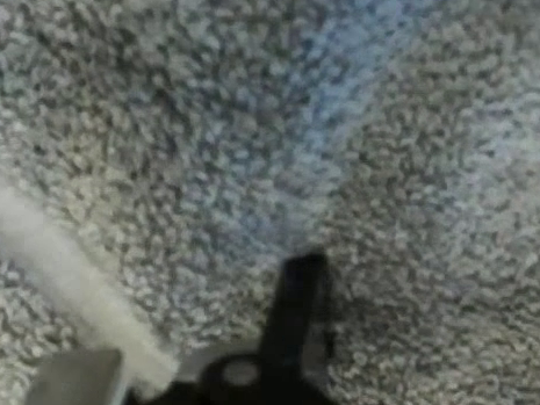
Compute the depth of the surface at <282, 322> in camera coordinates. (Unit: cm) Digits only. 13.1
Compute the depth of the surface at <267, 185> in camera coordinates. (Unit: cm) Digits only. 14.8
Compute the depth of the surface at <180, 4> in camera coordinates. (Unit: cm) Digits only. 13.4
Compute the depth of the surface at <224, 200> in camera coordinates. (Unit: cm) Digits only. 14.9
